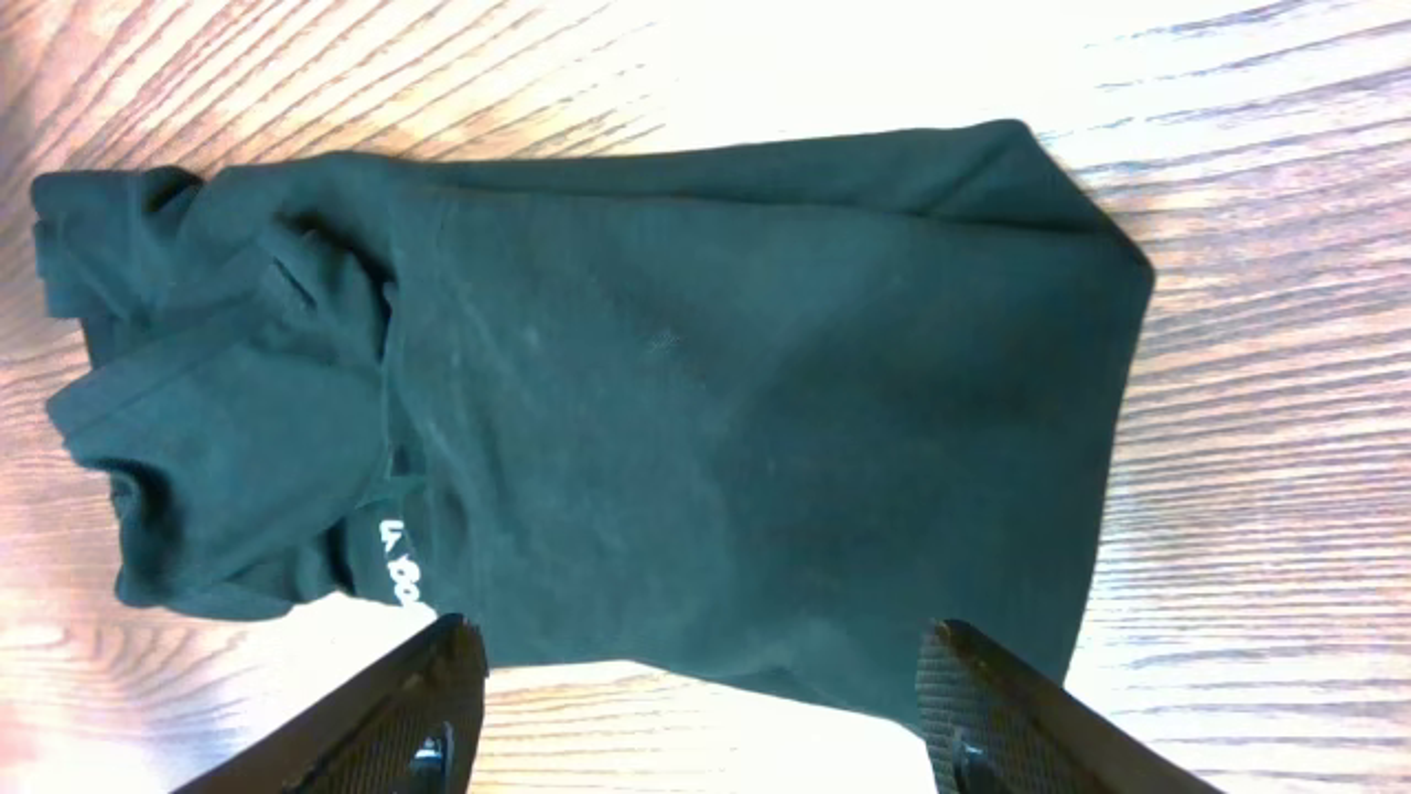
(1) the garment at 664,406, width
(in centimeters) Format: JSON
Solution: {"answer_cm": 15.7}
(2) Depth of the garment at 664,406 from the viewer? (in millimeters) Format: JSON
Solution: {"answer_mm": 202}
